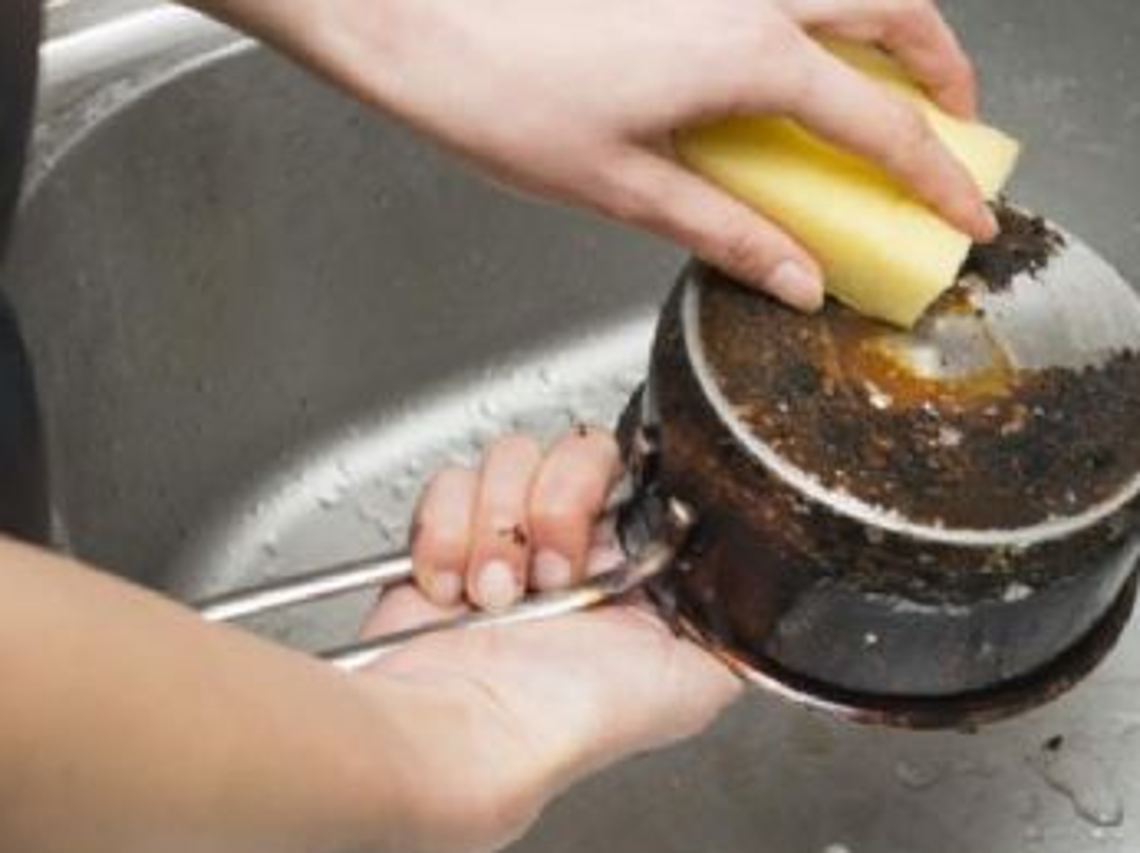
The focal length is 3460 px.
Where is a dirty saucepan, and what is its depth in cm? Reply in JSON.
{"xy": [881, 485], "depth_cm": 97.3}
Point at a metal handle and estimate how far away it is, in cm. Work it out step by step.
Pixel: (462, 620)
Endpoints: (205, 614), (673, 554)
Span in pixels = √((673 - 205)² + (614 - 554)²) = 472 px
Physical span ≈ 14.1 cm
Distance = focal length · physical span / span in pixels = 3460 · 14.1 / 472 = 103.4 cm
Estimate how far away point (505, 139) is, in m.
1.036
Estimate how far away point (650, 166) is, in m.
1.021
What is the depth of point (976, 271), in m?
1.024
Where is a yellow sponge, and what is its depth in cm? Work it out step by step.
Pixel: (855, 195)
Endpoints: (683, 133), (967, 238)
Span in pixels = √((967 - 683)² + (238 - 133)²) = 303 px
Physical span ≈ 8.8 cm
Distance = focal length · physical span / span in pixels = 3460 · 8.8 / 303 = 100.5 cm
